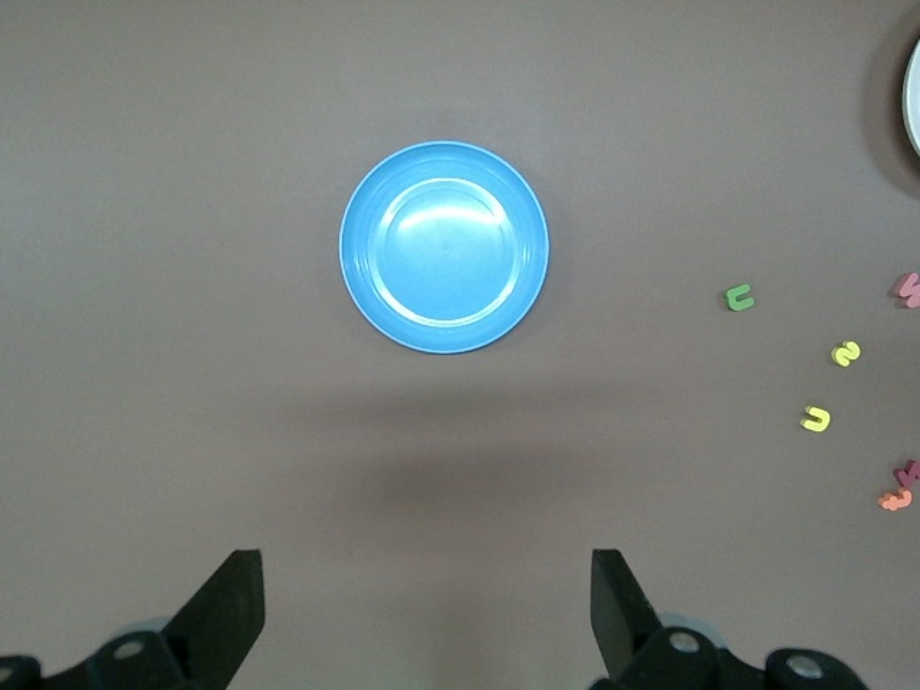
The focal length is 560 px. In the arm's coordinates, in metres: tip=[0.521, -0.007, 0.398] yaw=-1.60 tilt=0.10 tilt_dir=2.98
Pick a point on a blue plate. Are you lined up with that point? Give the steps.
Blue plate: pixel (446, 237)
Spot straight below the gripper: (458, 343)
Error right in the image ~ -0.011 m
Error up in the image ~ 0.101 m
Image right, in the arm's axes = (cos(yaw), sin(yaw)) = (cos(-1.60), sin(-1.60)) = (-0.029, -1.000)
Image up, in the arm's axes = (-sin(yaw), cos(yaw)) = (1.000, -0.029)
Move = error right * image right + error up * image up = -0.011 * (-0.029, -1.000) + 0.101 * (1.000, -0.029) = (0.101, 0.008) m
New position = tip + move = (0.521, -0.007) + (0.101, 0.008) = (0.622, 0.001) m
Distance to move = sqrt(0.101**2 + 0.008**2) = 0.101 m
Lined up (within 0.02 m)? 0.101 >= 0.02, so no
